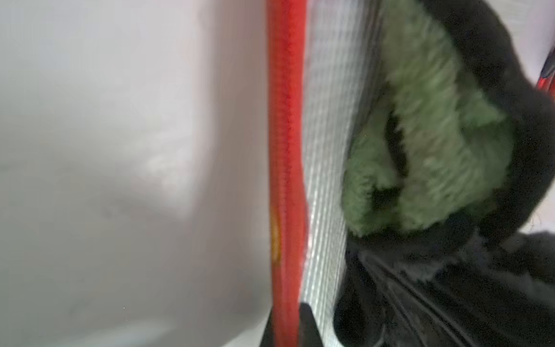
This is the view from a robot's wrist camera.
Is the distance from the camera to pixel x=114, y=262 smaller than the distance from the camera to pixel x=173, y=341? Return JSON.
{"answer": true}
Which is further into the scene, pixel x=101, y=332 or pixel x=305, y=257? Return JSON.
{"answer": "pixel x=305, y=257"}
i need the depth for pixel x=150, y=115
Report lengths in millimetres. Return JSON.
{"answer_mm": 48}
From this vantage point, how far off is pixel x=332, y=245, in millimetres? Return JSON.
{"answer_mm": 115}
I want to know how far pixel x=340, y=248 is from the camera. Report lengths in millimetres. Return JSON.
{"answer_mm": 121}
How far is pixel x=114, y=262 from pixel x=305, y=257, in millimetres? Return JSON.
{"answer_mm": 53}
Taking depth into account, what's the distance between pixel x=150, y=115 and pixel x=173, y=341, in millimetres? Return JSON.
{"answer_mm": 57}
